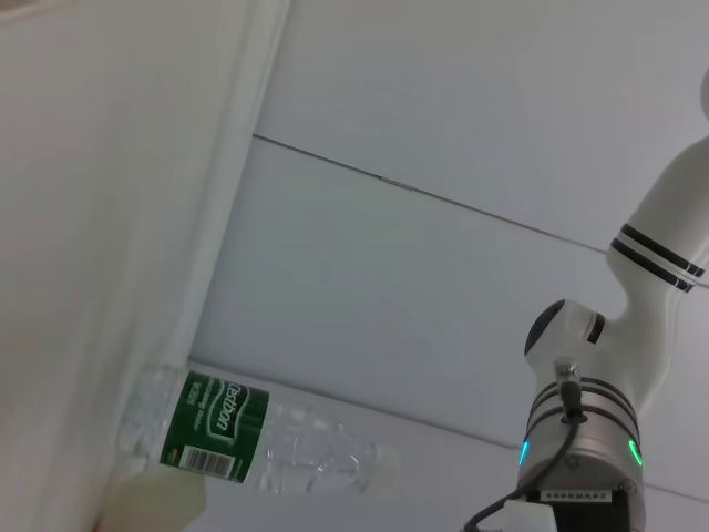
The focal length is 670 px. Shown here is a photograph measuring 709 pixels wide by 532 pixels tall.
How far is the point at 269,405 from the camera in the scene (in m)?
0.43

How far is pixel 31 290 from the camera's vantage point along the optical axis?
0.554 feet

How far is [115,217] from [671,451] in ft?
3.32

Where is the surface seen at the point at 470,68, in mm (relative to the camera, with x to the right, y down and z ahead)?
(126, -233, 787)

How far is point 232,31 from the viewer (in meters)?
0.36

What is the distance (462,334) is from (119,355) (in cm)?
66.9

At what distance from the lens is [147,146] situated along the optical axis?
248mm

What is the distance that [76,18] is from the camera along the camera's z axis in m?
0.14

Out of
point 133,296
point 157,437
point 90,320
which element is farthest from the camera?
point 157,437

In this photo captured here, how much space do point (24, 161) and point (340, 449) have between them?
331mm

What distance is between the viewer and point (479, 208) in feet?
2.84

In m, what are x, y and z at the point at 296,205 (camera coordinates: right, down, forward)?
(-0.086, -0.080, 0.869)

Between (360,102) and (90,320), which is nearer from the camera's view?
(90,320)

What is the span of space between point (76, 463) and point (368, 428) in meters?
0.68

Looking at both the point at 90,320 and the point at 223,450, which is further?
the point at 223,450

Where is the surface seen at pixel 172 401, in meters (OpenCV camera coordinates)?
(-0.115, 0.081, 0.407)

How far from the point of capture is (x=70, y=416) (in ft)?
0.86

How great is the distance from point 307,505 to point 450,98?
0.51 metres

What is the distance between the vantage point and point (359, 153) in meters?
0.84

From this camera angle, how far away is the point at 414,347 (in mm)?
957

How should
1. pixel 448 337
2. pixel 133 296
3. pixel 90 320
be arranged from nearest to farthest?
pixel 90 320 → pixel 133 296 → pixel 448 337

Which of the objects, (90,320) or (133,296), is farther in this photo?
(133,296)

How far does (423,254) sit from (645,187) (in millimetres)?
288
